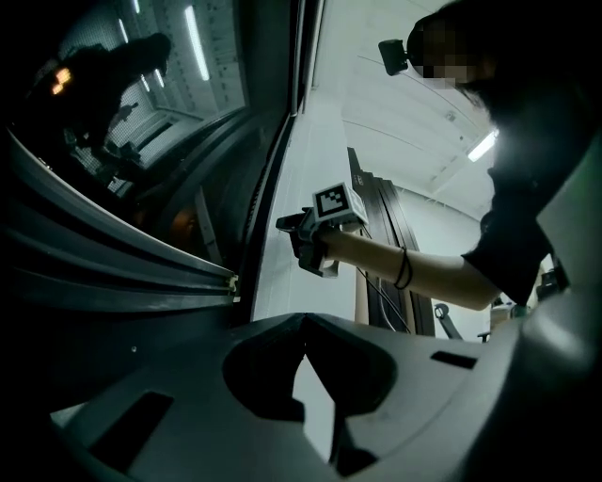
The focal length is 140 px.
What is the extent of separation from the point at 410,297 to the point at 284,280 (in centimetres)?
59.2

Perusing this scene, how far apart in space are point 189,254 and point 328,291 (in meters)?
0.302

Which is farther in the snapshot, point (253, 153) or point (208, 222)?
point (253, 153)

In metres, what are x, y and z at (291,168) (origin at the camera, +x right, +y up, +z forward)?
(-0.040, 0.260, 0.467)

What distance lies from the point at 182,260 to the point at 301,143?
0.600 meters

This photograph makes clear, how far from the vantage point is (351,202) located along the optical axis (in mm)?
212

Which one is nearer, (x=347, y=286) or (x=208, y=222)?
(x=208, y=222)

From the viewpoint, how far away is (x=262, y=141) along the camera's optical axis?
13.38 inches

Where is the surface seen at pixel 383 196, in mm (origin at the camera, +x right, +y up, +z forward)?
(448, 250, 704)

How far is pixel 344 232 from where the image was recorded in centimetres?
22.9

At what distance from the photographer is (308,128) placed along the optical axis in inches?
22.65

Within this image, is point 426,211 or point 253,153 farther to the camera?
point 426,211

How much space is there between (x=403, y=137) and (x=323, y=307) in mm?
2184

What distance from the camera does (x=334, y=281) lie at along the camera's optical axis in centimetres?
34.9

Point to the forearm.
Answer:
(415, 272)

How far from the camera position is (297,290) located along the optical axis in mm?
333

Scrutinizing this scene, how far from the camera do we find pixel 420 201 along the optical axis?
2012 mm

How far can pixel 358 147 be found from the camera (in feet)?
5.352
